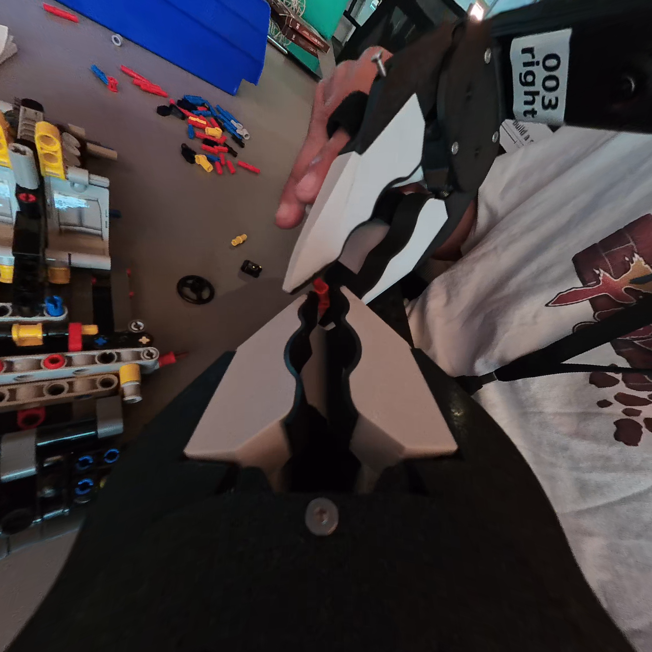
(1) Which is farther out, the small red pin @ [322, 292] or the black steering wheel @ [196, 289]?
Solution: black steering wheel
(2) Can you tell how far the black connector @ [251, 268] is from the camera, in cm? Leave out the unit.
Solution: 21.9
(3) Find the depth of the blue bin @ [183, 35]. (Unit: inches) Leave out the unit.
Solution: 11.8
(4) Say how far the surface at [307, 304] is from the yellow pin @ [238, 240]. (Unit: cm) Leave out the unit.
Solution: 14.0
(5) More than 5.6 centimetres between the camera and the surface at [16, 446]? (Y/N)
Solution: Y
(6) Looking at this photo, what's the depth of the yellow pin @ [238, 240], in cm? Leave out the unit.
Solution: 23.0
